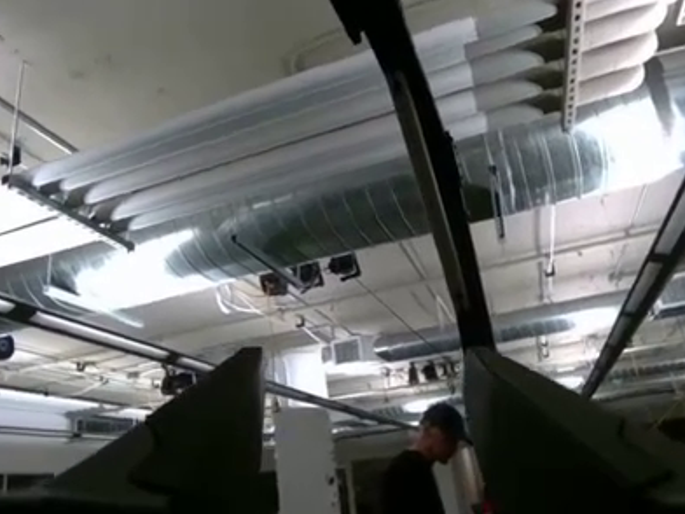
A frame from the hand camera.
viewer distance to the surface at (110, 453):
6.3 centimetres.
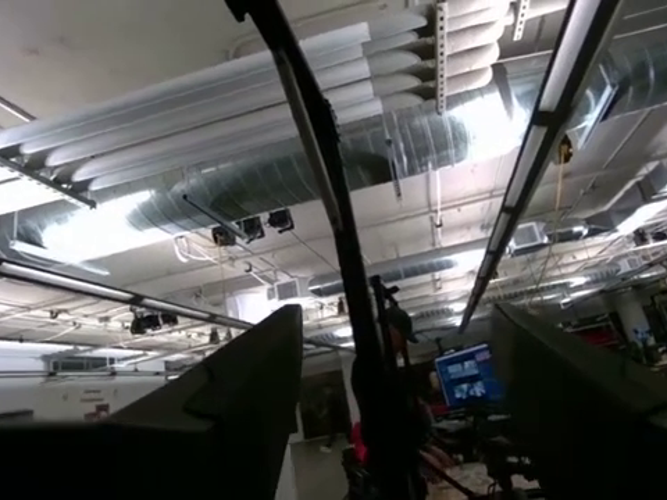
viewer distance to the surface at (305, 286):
595.0 centimetres.
